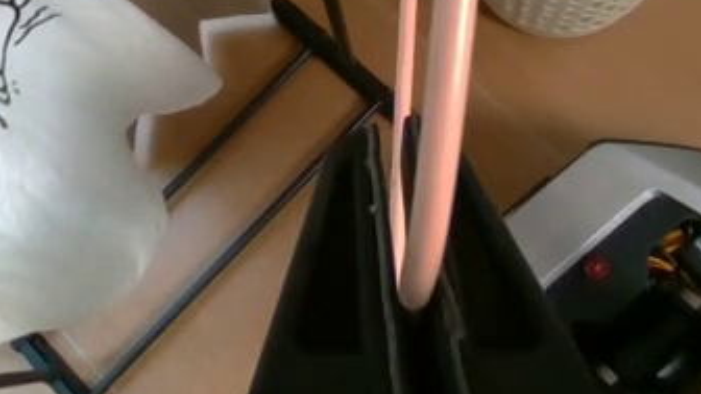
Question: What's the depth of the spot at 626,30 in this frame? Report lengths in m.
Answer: around 1.255 m

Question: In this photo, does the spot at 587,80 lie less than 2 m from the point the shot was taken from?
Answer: yes

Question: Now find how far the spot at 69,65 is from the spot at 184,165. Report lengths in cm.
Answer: around 59.5 cm

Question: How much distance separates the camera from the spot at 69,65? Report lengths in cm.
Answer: around 68.6 cm

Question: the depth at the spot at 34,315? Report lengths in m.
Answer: around 0.531 m

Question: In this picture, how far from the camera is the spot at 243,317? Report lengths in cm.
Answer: around 122.3 cm

